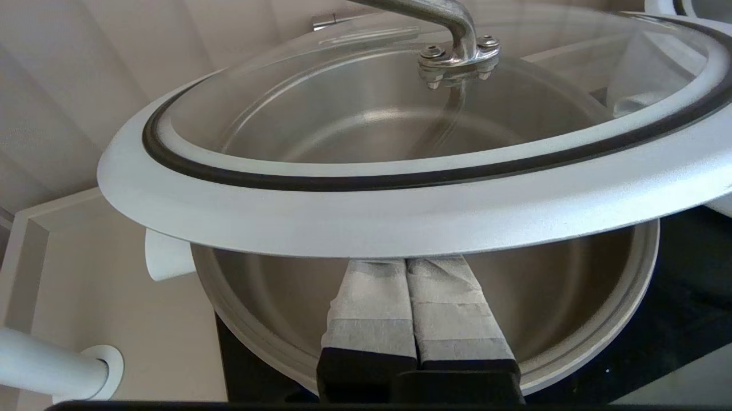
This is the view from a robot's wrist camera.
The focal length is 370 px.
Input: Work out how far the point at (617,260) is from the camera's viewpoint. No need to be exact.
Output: 24 centimetres
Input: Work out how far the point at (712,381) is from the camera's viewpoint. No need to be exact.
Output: 27 centimetres
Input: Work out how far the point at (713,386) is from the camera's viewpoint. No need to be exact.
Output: 27 centimetres
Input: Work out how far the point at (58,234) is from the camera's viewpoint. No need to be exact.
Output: 42 centimetres
